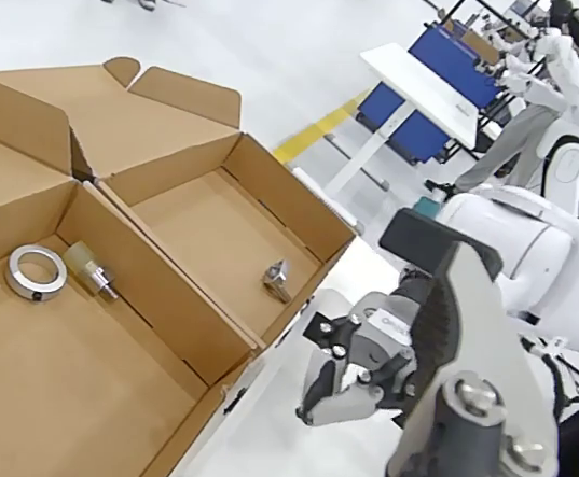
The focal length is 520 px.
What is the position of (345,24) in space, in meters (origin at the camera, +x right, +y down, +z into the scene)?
(0.577, -2.208, 5.446)

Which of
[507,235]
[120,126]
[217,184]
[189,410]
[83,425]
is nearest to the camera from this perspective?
[83,425]

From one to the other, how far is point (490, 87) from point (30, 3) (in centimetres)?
254.7

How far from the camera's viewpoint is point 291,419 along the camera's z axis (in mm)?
494

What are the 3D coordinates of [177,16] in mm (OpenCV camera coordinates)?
(-653, -1329, 2975)

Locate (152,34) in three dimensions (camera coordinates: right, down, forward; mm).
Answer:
(-691, -1054, 2551)

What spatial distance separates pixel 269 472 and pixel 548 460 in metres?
0.38

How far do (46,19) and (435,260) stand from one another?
222.6cm

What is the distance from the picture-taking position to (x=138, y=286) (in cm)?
44.2

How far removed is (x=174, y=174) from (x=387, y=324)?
314 millimetres

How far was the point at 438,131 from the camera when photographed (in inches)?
141.05

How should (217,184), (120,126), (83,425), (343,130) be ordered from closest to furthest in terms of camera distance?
(83,425), (120,126), (217,184), (343,130)

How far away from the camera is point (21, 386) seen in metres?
0.34

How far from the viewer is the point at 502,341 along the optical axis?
108mm

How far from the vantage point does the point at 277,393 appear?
504 mm

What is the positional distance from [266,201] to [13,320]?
420mm

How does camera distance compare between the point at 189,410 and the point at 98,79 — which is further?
the point at 98,79

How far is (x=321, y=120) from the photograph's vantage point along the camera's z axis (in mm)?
3261

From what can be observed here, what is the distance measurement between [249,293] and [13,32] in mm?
1801

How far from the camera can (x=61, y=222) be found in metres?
0.44

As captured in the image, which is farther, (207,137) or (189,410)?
(207,137)

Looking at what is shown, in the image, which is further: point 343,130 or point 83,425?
point 343,130

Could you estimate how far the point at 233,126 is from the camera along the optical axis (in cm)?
70.1
